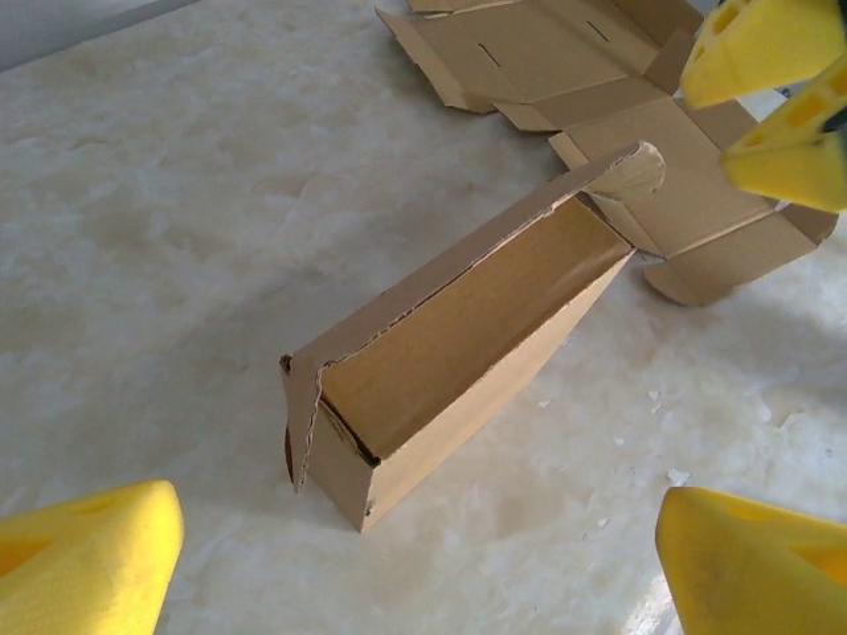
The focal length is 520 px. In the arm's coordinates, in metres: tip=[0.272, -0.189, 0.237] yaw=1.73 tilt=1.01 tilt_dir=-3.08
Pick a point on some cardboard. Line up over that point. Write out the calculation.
Cardboard: at (392, 389)
Spot straight below the gripper: (358, 596)
Offset right in the image ≈ 0.001 m
Offset up in the image ≈ 0.055 m
Image right, in the arm's axes = (cos(yaw), sin(yaw)) = (cos(1.73), sin(1.73)) = (-0.159, 0.987)
Image up, in the arm's axes = (-sin(yaw), cos(yaw)) = (-0.987, -0.159)
Move = offset right * image right + offset up * image up = 0.001 * (-0.159, 0.987) + 0.055 * (-0.987, -0.159) = (-0.054, -0.008) m
New position = tip + move = (0.272, -0.189) + (-0.054, -0.008) = (0.218, -0.197) m
Length of the move = sqrt((-0.054)^2 + (-0.008)^2) = 0.055 m
Lined up already (within 0.02 m)? 0.055 >= 0.02, so no
